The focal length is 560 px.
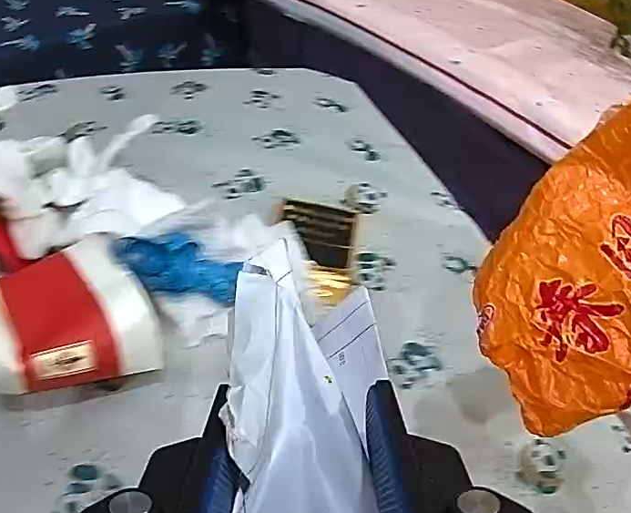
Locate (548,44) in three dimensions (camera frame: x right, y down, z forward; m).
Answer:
(0.336, -0.303, 0.716)

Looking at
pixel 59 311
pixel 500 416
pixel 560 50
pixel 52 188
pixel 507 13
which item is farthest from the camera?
pixel 507 13

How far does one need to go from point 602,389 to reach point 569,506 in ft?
0.386

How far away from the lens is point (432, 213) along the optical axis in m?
0.411

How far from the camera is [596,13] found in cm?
98.6

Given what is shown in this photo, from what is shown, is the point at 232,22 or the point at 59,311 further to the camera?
the point at 232,22

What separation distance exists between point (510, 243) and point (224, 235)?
16.7cm

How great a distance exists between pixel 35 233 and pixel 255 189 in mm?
161

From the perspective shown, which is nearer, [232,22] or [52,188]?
[52,188]

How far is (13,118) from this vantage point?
41.7 cm

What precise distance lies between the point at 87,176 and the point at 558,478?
33.5cm

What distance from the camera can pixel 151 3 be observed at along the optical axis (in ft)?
2.447

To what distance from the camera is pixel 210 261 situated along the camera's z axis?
0.302 metres

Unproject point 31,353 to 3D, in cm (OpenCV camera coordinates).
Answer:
(-12.6, 4.3, 22.4)

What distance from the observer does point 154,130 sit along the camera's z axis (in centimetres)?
42.8

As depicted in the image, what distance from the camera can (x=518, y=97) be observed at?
523 millimetres

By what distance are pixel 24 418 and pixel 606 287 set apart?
0.257 metres

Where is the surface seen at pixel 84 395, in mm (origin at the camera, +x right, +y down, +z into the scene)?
(-113, 68, 253)

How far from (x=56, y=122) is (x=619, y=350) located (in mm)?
428

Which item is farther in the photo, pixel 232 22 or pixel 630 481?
pixel 232 22

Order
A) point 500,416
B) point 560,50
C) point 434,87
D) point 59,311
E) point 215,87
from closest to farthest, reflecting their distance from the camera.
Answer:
point 59,311 < point 500,416 < point 215,87 < point 434,87 < point 560,50

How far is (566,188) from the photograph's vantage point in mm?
193

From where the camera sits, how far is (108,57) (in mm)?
690
